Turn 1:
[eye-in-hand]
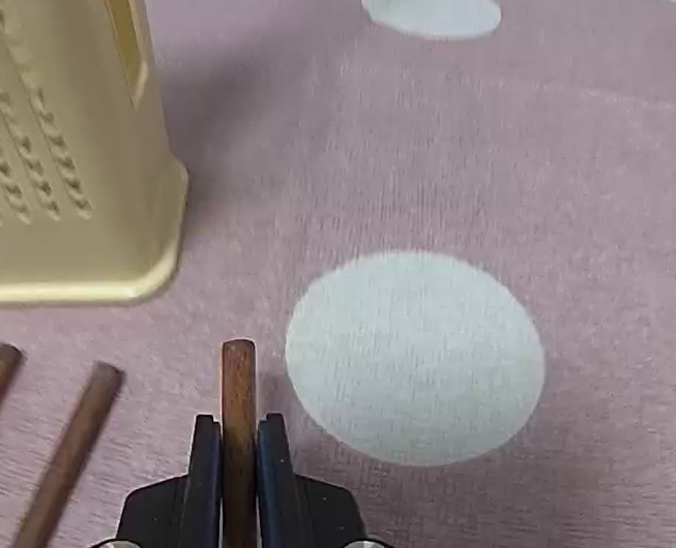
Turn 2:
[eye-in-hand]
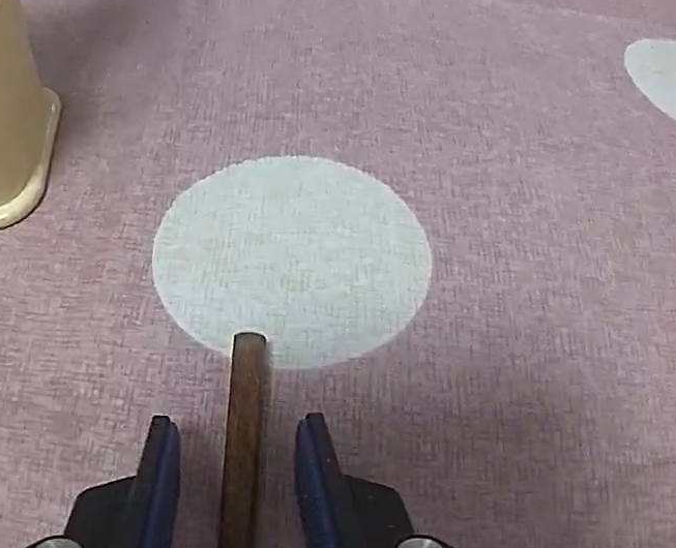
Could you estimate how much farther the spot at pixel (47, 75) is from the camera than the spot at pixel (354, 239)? approximately 4.3 centimetres
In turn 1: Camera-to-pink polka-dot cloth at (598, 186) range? approximately 21.6 centimetres
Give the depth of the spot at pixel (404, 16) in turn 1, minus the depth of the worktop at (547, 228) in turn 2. 12.2 centimetres
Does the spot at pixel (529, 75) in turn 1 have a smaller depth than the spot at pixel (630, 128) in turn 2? no
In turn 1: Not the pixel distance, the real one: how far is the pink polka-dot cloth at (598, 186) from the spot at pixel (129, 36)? approximately 16.4 centimetres
